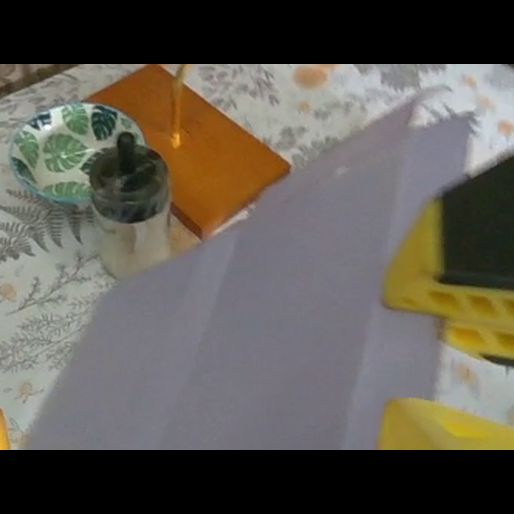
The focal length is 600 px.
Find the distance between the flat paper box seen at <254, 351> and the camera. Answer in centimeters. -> 24.8
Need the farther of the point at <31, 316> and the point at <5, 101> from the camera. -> point at <5, 101>
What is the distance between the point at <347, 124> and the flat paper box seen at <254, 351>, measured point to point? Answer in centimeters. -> 46.7
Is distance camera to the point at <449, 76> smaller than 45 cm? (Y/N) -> N
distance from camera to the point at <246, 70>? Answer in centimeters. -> 70.1
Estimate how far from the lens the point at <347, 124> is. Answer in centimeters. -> 66.6
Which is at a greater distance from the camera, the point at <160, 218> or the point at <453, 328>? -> point at <160, 218>
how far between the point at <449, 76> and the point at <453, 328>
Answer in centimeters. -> 59.5
